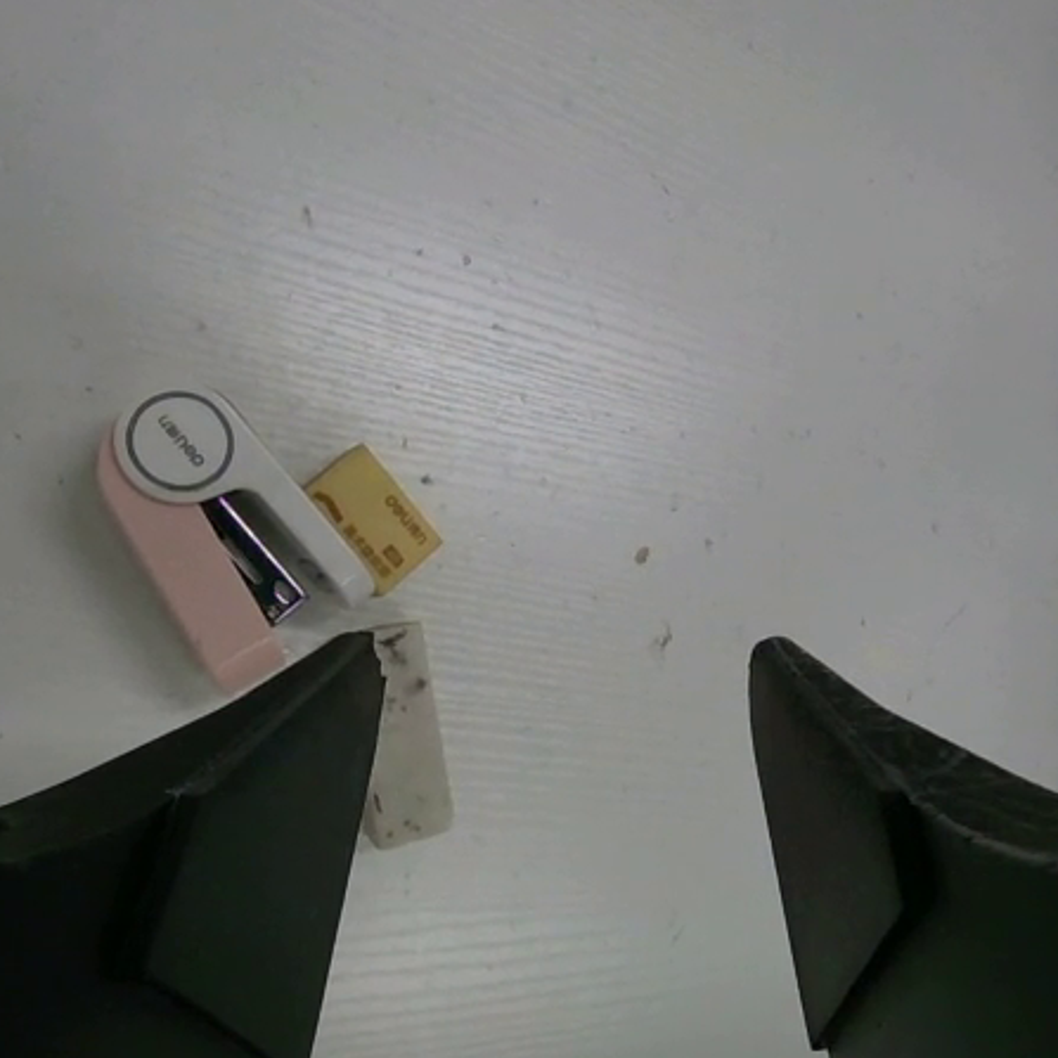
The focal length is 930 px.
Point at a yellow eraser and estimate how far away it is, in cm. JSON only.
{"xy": [358, 493], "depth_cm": 22.4}
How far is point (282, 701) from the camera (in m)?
0.11
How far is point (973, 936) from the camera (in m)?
0.06
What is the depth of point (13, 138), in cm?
20.2
